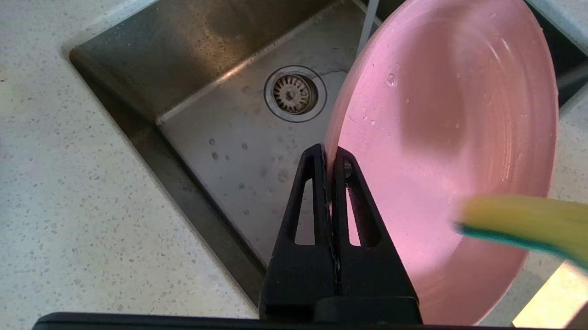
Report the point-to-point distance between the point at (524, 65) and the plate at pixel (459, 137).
5.6 cm
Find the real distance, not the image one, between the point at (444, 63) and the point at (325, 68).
43.9 cm
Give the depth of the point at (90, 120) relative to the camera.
29.8 cm
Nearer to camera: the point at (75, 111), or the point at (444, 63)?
The point at (444, 63)
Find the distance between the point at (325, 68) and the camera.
59.0 cm
